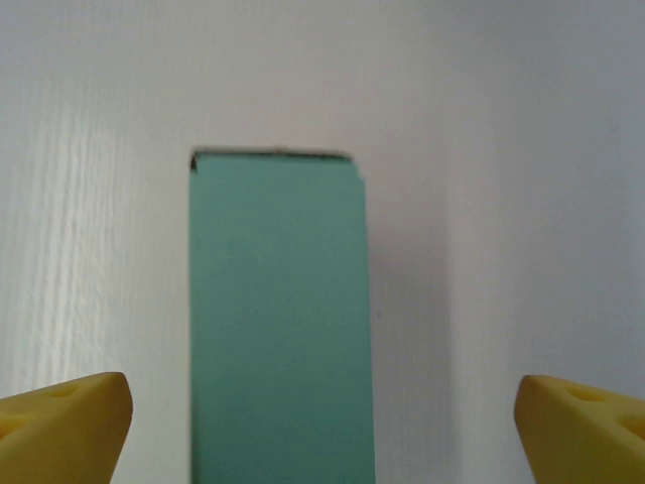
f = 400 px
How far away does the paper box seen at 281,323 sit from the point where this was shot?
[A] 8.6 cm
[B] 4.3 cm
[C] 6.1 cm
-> A
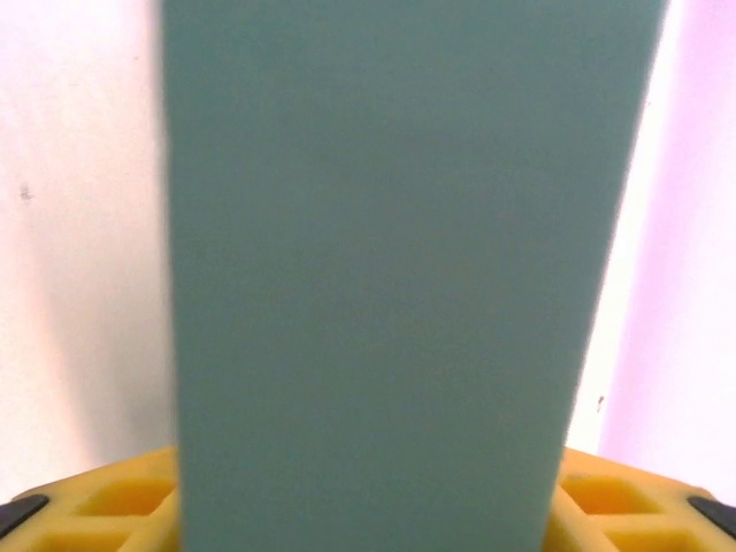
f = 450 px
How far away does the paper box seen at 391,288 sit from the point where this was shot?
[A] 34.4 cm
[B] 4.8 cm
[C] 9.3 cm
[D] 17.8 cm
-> B
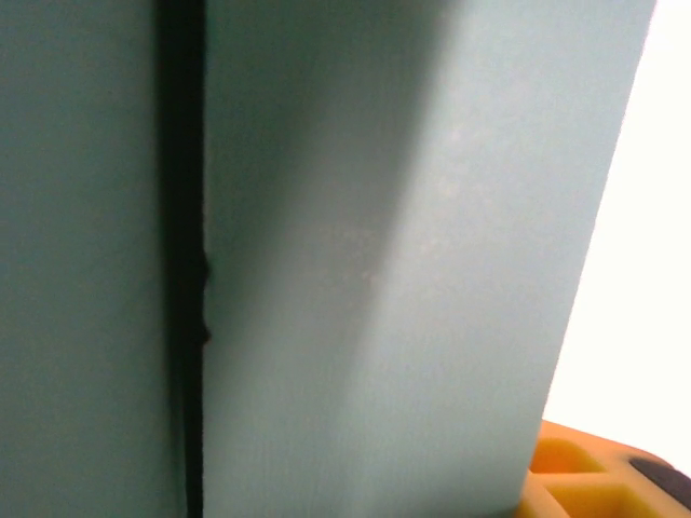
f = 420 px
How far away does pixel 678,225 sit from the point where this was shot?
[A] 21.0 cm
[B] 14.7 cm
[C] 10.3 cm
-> B
